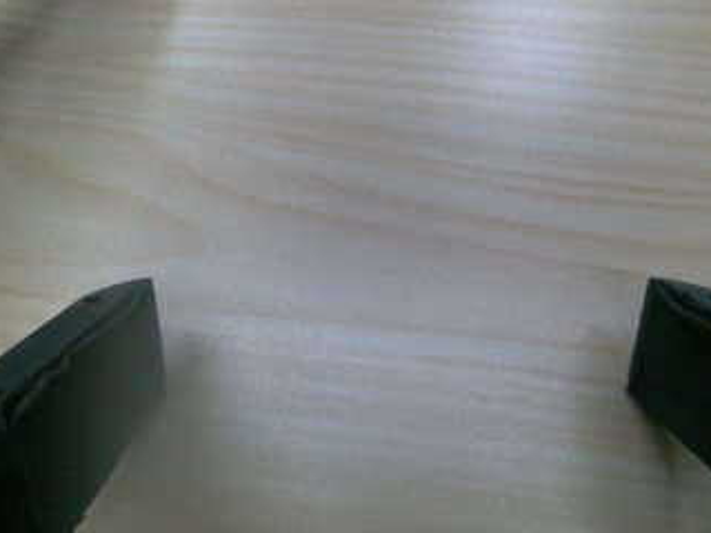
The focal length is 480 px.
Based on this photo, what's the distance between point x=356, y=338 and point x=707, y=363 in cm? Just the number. 6.0
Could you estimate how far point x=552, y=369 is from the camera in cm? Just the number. 9.9
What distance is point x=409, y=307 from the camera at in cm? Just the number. 10.5
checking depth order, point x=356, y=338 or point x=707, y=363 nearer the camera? point x=707, y=363
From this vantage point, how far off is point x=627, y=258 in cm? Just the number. 11.0
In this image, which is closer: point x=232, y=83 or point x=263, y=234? point x=263, y=234
